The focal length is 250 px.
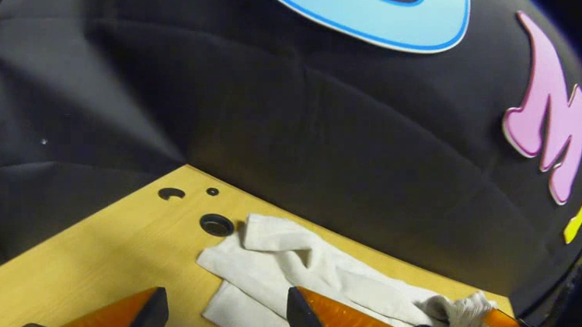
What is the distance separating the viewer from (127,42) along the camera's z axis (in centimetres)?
29.9

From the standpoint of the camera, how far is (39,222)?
302 mm

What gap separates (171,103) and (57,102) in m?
0.23

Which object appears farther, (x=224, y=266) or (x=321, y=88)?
(x=321, y=88)

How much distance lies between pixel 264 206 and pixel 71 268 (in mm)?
334

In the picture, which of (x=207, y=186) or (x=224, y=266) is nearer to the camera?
(x=224, y=266)

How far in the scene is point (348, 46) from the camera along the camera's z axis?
270 millimetres

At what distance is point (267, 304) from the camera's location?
239 mm

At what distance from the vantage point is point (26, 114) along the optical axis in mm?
251

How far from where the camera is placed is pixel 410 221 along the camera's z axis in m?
0.39

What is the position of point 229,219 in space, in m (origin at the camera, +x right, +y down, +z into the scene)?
(-0.094, 0.100, 0.372)

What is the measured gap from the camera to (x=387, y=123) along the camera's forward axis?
0.31 meters

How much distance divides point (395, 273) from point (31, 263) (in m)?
0.55

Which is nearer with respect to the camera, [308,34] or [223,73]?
[308,34]

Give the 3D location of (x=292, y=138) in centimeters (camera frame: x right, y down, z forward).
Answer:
(0.3, -4.1, 36.2)

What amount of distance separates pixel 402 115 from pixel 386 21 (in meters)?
0.14

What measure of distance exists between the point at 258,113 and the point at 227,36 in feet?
0.44

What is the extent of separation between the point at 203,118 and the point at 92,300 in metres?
0.33

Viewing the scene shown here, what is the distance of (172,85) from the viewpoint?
34.2 centimetres

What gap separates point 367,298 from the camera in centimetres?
29.7

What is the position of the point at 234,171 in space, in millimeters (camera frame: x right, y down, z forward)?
(-99, 15, 429)
